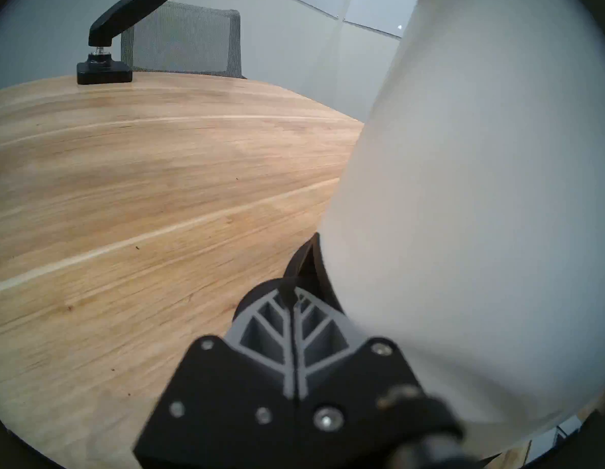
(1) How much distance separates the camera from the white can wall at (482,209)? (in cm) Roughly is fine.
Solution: approximately 5 cm
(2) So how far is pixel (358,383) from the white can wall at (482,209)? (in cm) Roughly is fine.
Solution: approximately 5 cm
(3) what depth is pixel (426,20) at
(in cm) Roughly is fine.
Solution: approximately 6 cm
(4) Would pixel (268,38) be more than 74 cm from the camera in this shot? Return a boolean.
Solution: true
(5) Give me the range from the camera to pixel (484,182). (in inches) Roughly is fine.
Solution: approximately 2 in
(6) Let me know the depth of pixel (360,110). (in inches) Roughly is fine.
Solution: approximately 81 in
